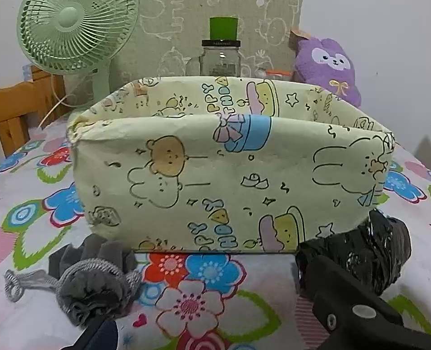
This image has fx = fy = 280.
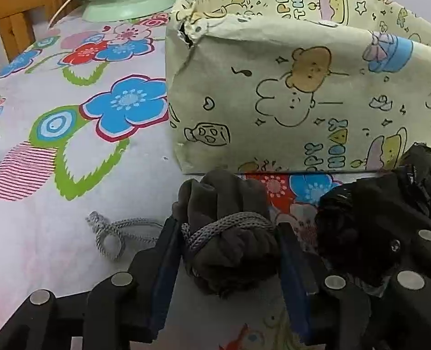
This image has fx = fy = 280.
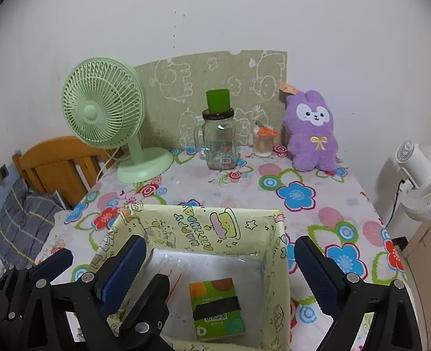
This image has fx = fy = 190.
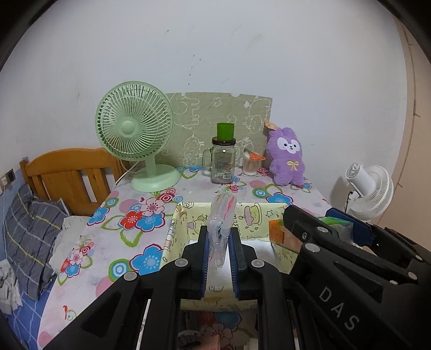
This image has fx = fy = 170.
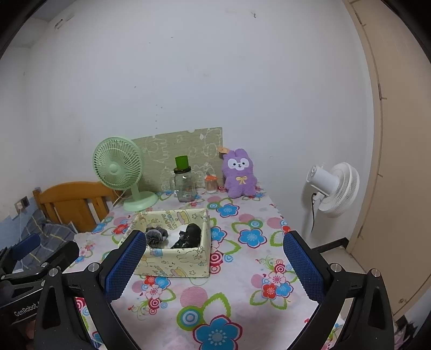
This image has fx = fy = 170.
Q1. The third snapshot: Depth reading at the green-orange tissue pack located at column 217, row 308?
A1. I'd say 6.5 inches.

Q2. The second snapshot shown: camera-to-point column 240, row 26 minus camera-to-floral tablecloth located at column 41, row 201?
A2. Something like -2.4 inches.

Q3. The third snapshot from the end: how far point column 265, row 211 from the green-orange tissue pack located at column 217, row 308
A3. roughly 4.7 inches

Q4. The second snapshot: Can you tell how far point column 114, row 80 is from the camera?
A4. I'd say 9.8 inches.

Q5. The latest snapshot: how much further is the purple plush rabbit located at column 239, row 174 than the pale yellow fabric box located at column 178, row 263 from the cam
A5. 14.3 inches more distance.

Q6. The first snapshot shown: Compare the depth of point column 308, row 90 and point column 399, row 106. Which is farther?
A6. The more distant is point column 399, row 106.

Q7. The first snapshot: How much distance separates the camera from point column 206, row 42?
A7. About 18.4 inches.

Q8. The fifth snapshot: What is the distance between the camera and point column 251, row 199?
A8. The depth is 25.7 inches.

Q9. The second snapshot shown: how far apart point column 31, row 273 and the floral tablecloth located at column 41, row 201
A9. They're about 2.0 inches apart.

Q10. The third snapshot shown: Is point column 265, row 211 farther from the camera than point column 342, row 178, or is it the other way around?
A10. I'd go with point column 342, row 178.

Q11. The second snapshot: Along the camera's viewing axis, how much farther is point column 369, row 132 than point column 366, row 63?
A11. About 1.3 inches further away.

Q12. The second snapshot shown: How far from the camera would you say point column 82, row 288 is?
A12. The depth is 4.8 inches.

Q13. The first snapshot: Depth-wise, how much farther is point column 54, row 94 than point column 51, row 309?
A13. Just about 16.7 inches.

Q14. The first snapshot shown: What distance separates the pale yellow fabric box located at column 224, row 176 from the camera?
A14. Depth: 6.0 inches.

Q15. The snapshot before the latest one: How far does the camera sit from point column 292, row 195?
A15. The camera is 18.9 inches from point column 292, row 195.

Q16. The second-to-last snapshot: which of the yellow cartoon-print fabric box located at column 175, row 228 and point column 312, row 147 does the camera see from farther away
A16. It would be point column 312, row 147.

